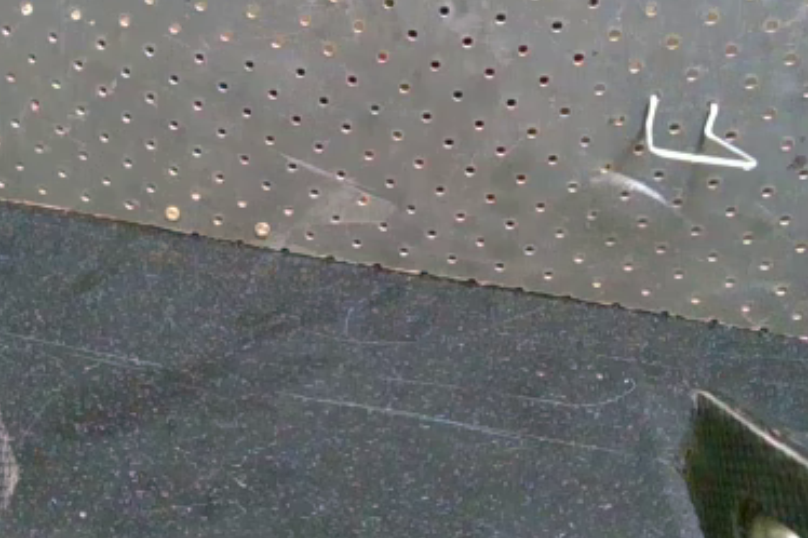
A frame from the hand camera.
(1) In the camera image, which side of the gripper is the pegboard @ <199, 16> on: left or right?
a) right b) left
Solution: b)
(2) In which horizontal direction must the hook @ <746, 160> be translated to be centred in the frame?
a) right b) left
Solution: b)
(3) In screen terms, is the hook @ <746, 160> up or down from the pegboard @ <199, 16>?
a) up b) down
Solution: b)
